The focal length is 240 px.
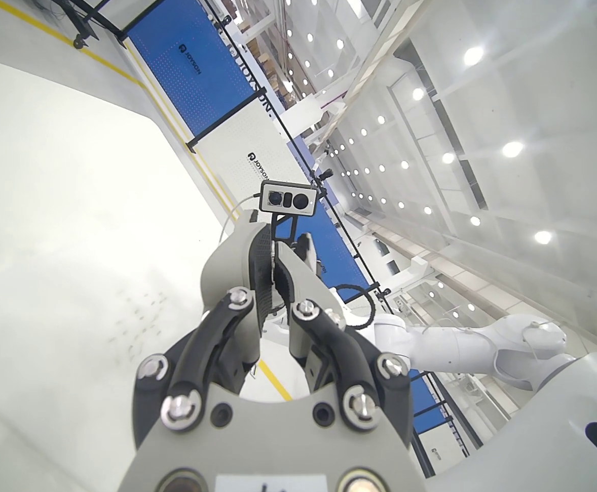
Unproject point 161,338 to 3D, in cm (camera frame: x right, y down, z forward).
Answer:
(-17.4, 11.8, 29.1)

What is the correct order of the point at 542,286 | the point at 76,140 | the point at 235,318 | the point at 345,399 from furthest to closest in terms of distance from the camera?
the point at 542,286 > the point at 76,140 > the point at 235,318 > the point at 345,399

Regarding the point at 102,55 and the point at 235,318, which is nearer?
the point at 235,318

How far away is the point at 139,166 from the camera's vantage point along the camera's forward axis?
1.428ft

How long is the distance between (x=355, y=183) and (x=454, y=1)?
14.098ft

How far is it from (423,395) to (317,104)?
5.74 meters

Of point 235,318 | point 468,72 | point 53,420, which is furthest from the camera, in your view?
point 468,72

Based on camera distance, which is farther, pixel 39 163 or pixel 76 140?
pixel 76 140

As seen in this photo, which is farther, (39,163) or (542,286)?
(542,286)

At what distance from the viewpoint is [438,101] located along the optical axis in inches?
166.33

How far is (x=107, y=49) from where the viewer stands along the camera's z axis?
205.6 centimetres

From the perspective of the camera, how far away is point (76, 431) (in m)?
0.16

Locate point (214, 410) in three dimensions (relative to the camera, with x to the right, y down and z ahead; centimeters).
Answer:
(-2.1, 4.3, 5.9)

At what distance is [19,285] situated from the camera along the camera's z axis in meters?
0.17

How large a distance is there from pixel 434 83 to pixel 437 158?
4.661ft

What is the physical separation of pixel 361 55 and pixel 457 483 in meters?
5.85

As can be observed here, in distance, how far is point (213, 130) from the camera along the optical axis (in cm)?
277.5

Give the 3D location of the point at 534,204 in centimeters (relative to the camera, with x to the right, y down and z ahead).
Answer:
(365.7, -63.8, 378.4)

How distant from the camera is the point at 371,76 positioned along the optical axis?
16.351ft

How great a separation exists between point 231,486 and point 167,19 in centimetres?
382.0

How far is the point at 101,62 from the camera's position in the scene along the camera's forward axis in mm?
1845

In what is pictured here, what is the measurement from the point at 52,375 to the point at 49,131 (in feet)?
0.99

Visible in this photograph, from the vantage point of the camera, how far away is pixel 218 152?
284.0 cm
